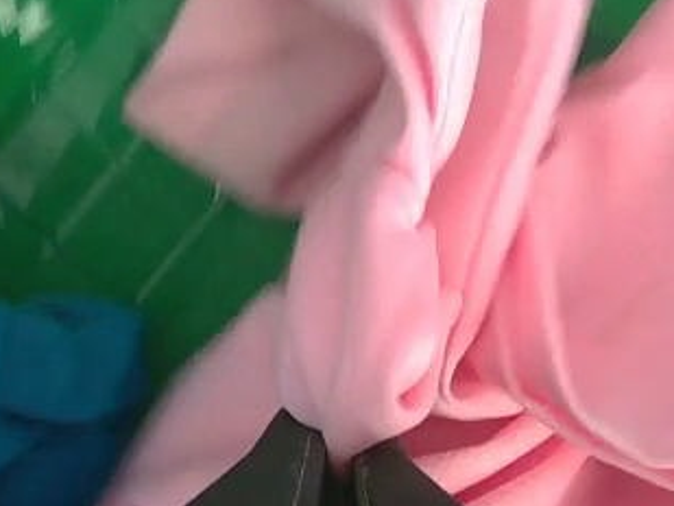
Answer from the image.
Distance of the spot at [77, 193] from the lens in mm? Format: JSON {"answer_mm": 218}
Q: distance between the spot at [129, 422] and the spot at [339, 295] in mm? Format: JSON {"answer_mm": 95}
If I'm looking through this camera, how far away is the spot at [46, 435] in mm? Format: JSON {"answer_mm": 171}
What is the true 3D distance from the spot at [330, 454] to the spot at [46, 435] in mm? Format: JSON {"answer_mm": 83}
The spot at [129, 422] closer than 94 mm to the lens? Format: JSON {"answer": false}
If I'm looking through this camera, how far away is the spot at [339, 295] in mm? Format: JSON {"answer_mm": 121}
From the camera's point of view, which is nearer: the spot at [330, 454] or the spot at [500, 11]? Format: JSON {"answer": "spot at [330, 454]"}
